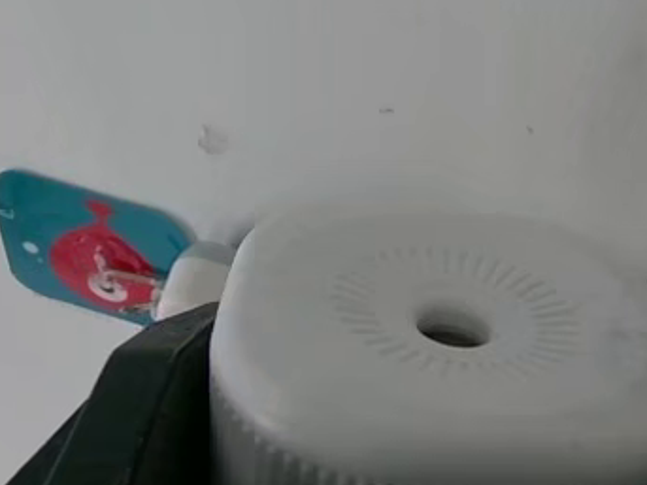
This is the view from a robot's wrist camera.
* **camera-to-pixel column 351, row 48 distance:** 166 mm.
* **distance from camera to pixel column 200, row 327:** 84 mm.
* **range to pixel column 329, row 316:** 80 mm.
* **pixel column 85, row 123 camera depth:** 206 mm.
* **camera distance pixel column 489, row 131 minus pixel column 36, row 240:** -72 mm.
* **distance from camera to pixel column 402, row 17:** 157 mm.
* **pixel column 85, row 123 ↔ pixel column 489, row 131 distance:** 110 mm.
